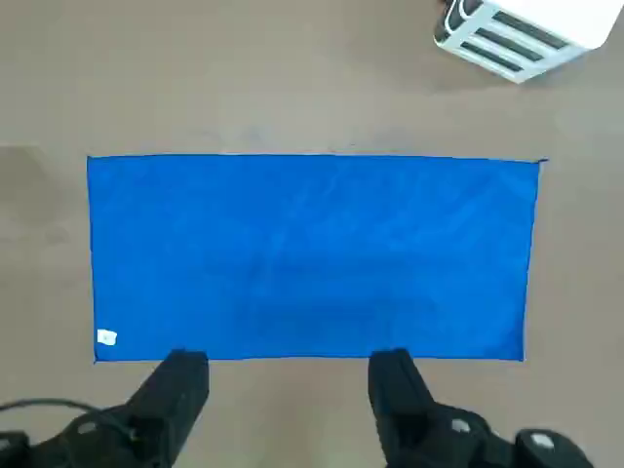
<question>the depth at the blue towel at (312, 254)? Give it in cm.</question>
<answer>Looks like 62.6 cm.</answer>
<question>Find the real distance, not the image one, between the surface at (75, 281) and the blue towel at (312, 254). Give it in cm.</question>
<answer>The distance is about 39.7 cm.</answer>
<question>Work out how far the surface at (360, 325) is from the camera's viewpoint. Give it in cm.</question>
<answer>64.5 cm, roughly.</answer>
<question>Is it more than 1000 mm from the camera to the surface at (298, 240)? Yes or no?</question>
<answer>No</answer>
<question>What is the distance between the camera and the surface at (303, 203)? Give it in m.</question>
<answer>Roughly 0.616 m.</answer>
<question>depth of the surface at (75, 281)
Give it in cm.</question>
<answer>Its depth is about 62.3 cm.</answer>
